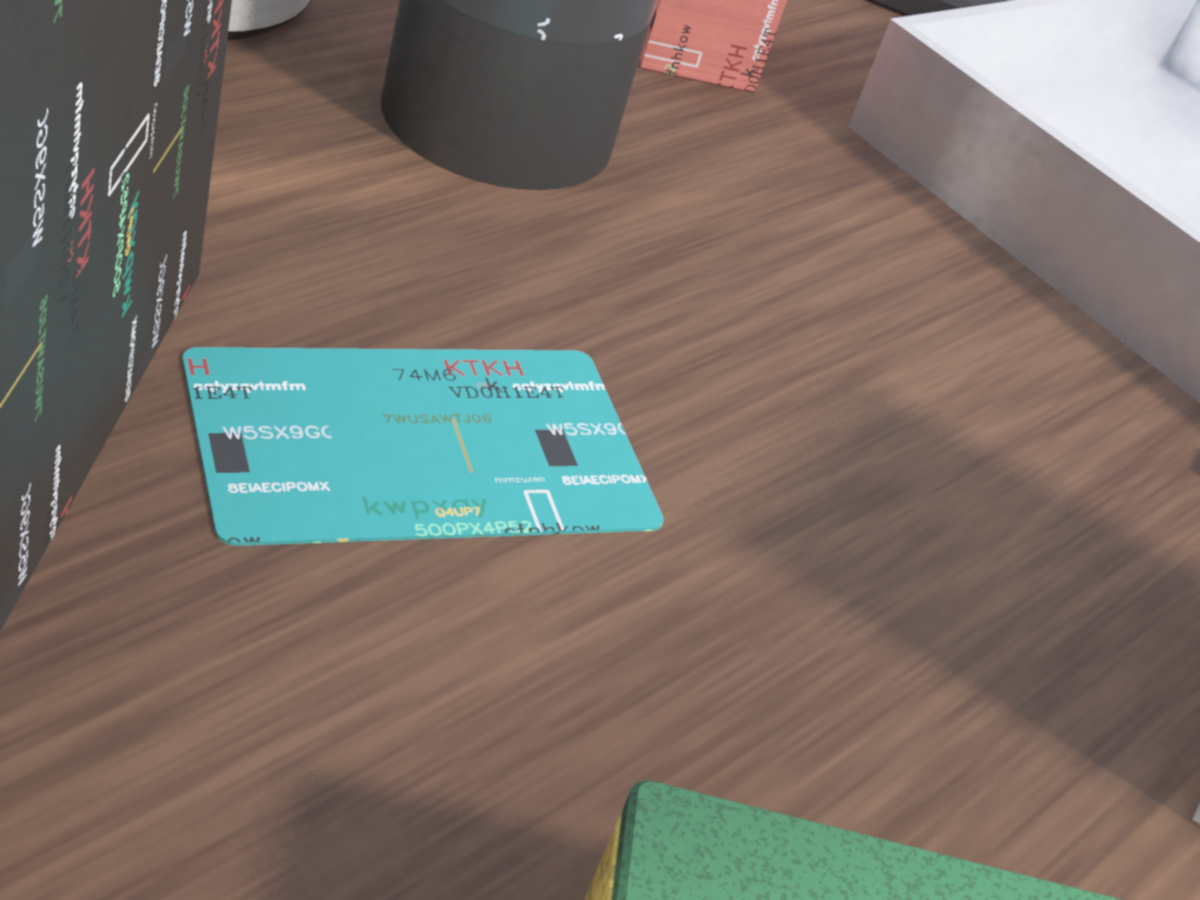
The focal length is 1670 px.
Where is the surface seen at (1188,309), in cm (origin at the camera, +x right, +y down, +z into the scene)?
(14.2, -3.4, 40.5)

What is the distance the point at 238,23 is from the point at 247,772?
225mm

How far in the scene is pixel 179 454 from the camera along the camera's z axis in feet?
1.005

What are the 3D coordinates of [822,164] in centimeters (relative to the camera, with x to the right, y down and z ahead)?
(6.0, -7.7, 45.3)

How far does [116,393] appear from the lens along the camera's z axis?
0.987 feet

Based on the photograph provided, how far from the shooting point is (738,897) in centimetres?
21.6

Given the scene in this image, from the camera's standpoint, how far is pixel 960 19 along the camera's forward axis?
46.5 cm

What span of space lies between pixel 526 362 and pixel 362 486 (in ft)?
0.184

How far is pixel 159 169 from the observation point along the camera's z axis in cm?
28.7

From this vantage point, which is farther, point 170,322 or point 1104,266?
point 1104,266

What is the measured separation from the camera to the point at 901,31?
17.73 inches

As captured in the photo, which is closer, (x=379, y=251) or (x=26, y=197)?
(x=26, y=197)

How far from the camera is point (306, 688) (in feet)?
0.896

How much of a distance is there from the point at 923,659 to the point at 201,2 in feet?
0.576

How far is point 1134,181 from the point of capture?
1.595 ft

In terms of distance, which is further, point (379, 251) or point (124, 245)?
point (379, 251)

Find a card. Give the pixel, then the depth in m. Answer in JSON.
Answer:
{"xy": [410, 445], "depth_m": 0.323}

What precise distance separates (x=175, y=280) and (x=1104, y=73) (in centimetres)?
33.6
